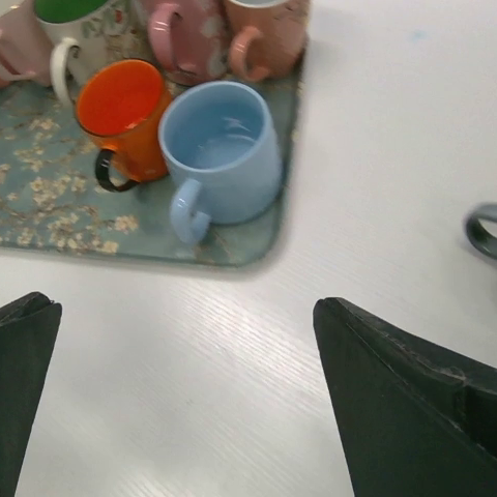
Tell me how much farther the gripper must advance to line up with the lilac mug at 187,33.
About 13.3 inches.
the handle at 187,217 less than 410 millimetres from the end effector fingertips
yes
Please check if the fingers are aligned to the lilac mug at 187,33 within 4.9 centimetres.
no
